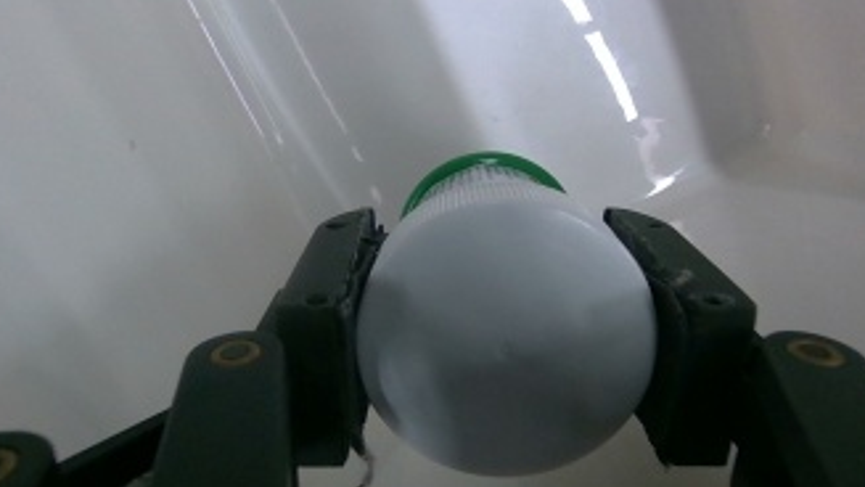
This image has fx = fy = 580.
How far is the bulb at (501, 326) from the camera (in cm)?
8.1
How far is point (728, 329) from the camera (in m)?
0.071
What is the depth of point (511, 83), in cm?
17.8
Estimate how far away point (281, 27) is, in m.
0.176
